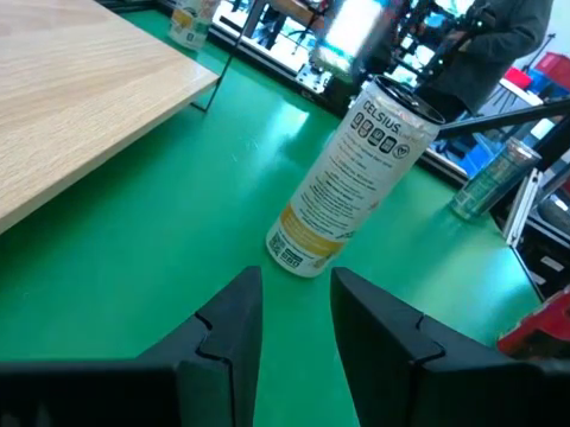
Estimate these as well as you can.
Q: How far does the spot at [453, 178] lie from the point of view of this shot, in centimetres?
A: 80.1 centimetres.
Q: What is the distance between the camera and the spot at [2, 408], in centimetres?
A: 3.5 centimetres.
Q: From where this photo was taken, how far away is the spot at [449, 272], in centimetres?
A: 49.5 centimetres.
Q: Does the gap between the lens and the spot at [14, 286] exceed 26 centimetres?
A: No.
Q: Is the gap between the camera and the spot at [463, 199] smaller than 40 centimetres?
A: No.
